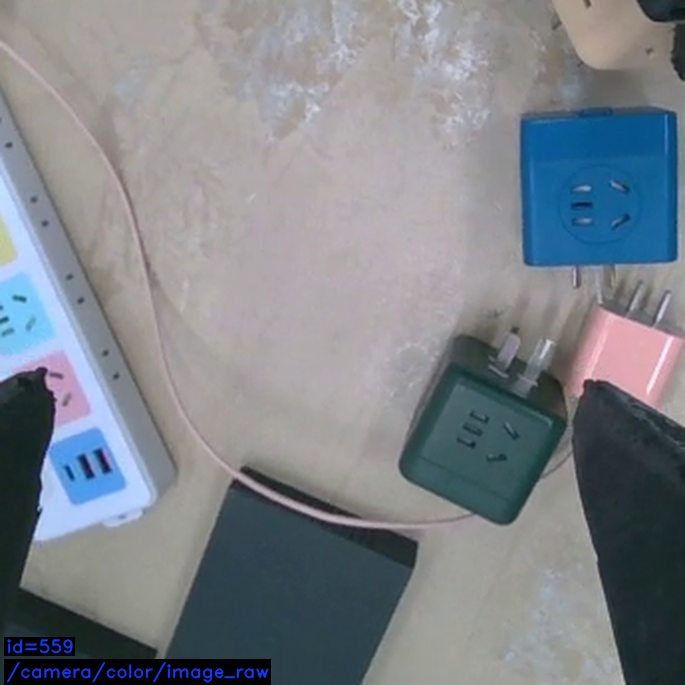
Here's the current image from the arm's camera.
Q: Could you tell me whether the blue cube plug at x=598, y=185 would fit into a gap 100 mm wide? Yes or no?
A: yes
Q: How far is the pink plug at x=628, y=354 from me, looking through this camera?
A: The range from the camera to the pink plug at x=628, y=354 is 372 mm.
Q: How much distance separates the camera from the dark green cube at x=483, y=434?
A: Measured from the camera, the dark green cube at x=483, y=434 is 360 mm away.
